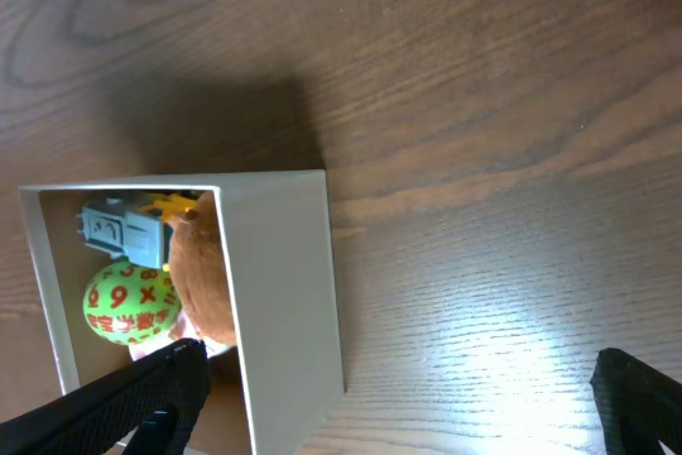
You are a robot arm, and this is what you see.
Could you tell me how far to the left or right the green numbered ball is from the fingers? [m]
0.192 m left
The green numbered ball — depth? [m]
0.290 m
